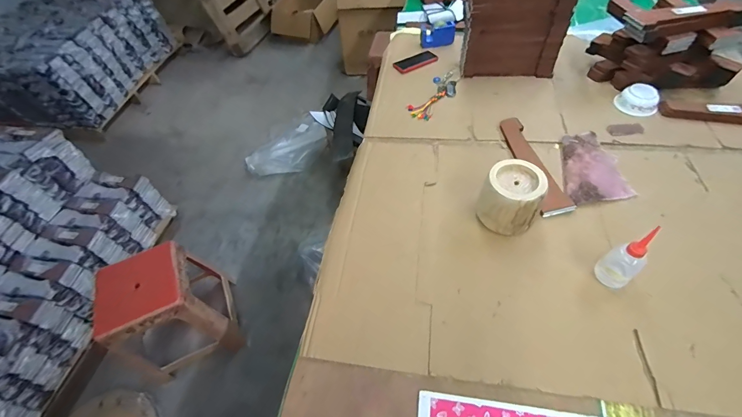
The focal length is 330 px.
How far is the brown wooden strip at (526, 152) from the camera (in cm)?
91.8
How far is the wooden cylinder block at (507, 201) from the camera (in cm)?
78.1
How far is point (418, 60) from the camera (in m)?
1.286
